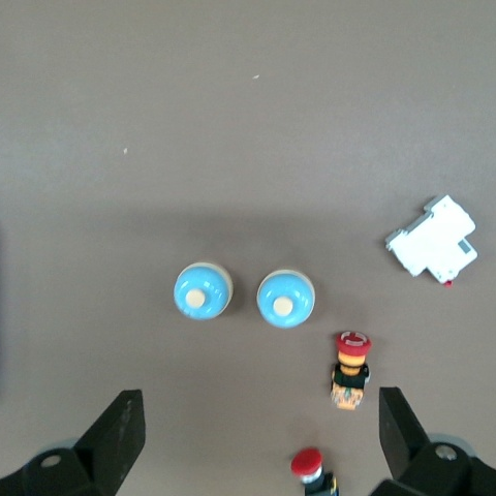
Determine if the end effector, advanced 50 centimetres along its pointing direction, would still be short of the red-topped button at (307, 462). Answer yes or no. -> no
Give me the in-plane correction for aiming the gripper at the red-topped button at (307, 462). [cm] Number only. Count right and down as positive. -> +3.6, +21.6
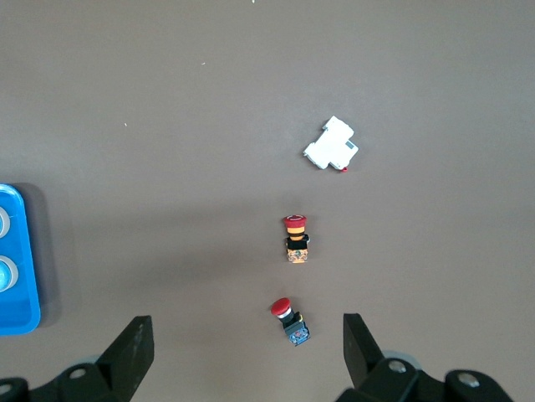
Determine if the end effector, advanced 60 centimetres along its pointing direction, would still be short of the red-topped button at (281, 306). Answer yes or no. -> no
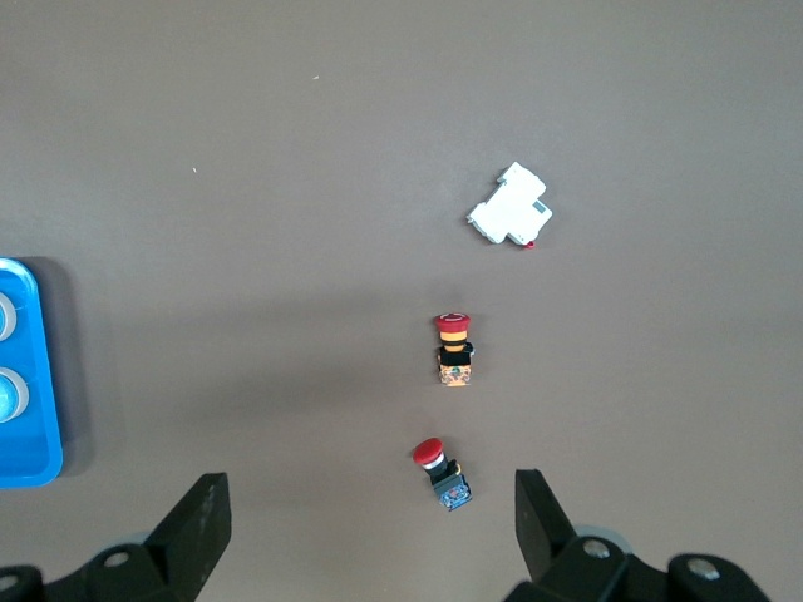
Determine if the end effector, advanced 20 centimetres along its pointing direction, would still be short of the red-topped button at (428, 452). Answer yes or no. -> yes
